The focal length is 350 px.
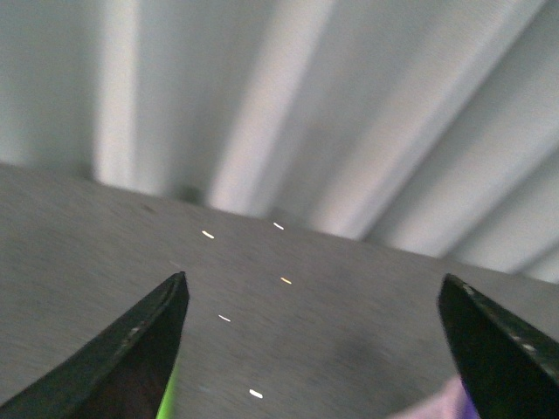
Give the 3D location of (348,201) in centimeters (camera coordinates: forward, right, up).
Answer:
(49.2, 9.7, 1.9)

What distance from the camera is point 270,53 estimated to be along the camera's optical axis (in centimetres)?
34.2

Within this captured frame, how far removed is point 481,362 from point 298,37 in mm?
314

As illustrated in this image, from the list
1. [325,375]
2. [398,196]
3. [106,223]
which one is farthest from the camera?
[398,196]

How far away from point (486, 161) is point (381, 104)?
164mm

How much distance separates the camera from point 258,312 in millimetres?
390

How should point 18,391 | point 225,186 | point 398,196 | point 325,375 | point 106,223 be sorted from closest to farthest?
point 18,391 → point 325,375 → point 106,223 → point 225,186 → point 398,196

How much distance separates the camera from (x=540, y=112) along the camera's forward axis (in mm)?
399

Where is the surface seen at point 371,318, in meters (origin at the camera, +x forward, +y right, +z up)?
(0.443, 0.118, -0.132)

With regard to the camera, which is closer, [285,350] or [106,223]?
[285,350]

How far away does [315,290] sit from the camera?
0.44 metres

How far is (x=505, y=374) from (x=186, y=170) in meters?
0.45

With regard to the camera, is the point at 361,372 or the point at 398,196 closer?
the point at 361,372

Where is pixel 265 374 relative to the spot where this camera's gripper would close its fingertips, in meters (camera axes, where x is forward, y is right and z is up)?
(0.240, -0.022, -0.136)

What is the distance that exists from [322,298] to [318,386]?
113 millimetres

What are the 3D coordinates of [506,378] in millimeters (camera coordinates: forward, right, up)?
(75, 49, -35)

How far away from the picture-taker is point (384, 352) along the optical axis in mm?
411

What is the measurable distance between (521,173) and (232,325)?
0.42m

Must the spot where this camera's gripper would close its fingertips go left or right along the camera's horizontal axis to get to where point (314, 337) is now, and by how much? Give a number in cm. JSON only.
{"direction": "right", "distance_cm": 3.0}

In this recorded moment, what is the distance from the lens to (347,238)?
0.54 m

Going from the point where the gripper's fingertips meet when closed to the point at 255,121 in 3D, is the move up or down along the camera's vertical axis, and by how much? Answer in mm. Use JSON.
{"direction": "up", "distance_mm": 124}

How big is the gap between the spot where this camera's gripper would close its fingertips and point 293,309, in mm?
321

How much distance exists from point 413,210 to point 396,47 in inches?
9.93

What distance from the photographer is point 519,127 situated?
415 millimetres

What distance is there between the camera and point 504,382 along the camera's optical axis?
7.5cm

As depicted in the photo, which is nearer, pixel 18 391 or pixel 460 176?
pixel 18 391

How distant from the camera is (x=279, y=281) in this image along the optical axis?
0.43m
